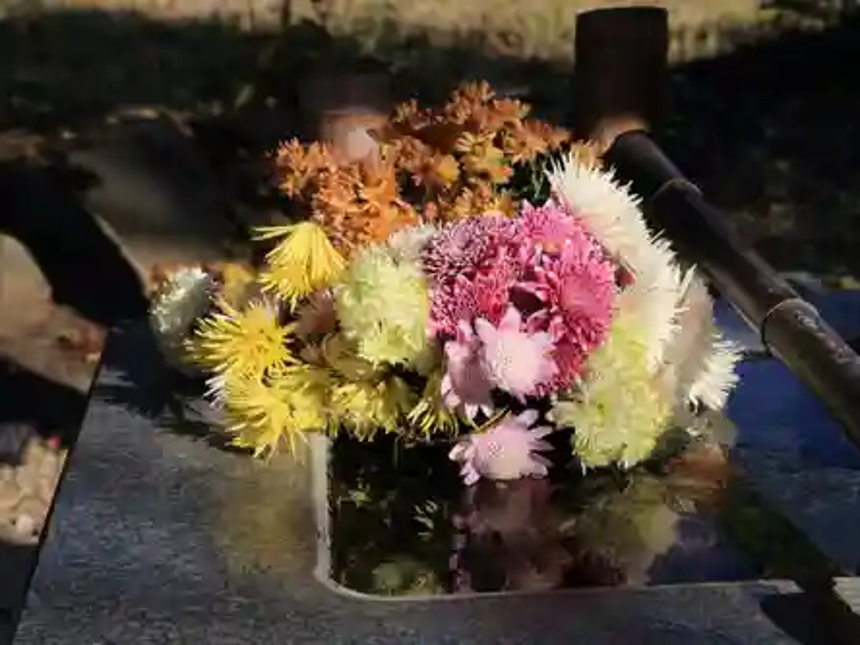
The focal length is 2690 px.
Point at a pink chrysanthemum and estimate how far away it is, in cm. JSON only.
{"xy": [572, 307], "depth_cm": 223.4}
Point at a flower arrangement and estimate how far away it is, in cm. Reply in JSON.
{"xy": [458, 299], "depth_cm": 224.3}
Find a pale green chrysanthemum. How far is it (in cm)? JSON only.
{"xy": [616, 399], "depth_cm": 226.3}
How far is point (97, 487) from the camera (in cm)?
227.9
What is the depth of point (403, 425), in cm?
233.4
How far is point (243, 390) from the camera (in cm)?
230.9
